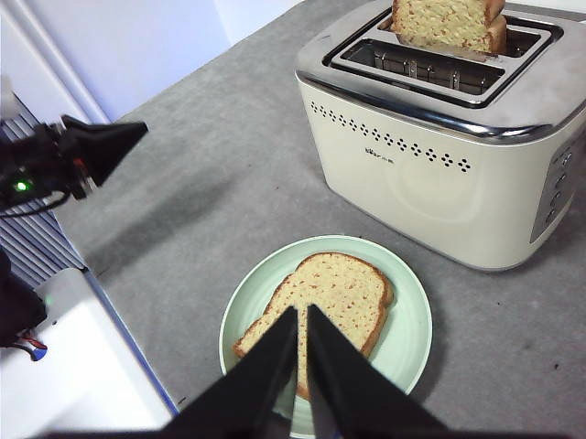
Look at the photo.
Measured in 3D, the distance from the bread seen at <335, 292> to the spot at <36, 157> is 12.5in.
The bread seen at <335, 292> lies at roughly 15.7in from the camera.
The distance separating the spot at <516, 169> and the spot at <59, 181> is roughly 16.3in.
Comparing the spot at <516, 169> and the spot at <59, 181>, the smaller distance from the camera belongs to the spot at <516, 169>.
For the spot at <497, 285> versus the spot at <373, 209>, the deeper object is the spot at <373, 209>.
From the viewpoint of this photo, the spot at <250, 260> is 19.2in away.
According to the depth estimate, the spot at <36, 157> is 15.7in from the camera.
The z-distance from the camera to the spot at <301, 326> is 15.3in.
